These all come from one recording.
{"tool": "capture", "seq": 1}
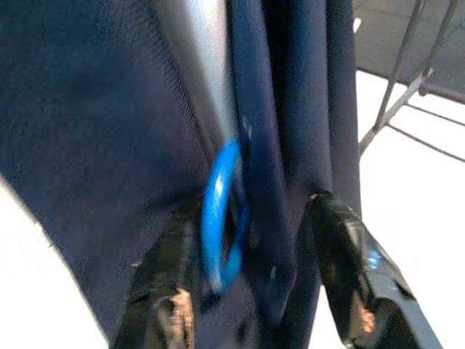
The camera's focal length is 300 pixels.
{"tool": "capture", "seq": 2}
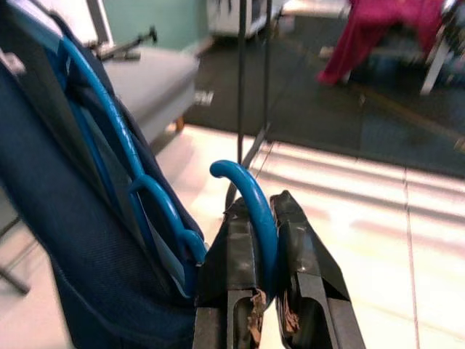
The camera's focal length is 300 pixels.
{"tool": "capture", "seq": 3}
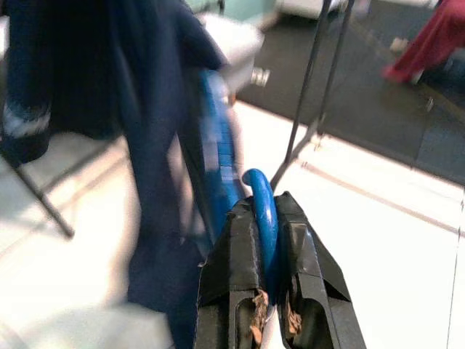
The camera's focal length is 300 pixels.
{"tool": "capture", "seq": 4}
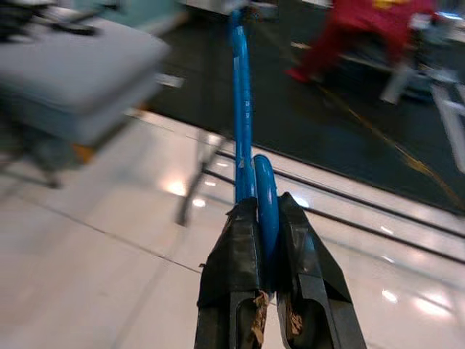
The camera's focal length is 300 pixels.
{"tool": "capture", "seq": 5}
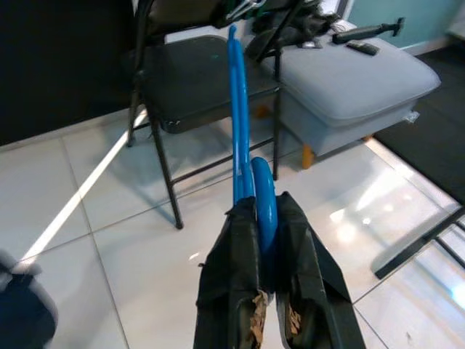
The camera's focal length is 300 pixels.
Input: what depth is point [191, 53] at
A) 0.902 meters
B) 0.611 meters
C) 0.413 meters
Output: A
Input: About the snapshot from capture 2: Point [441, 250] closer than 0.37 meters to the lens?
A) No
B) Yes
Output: A
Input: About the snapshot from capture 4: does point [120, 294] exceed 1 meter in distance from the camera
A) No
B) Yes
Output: A
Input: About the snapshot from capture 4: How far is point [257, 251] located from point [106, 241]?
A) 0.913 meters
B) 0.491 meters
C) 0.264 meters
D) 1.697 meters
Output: A
